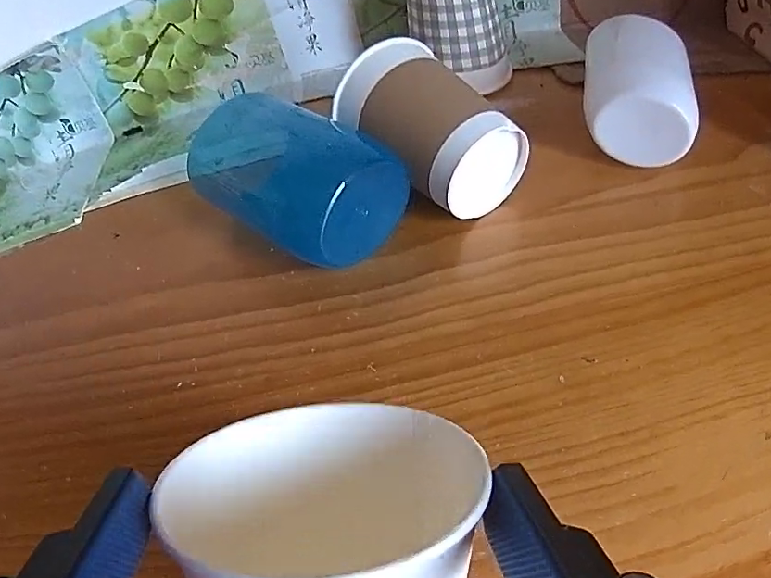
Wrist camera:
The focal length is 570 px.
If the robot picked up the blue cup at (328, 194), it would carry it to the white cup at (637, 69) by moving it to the right in the frame.
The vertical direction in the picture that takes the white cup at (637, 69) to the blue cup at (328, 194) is down.
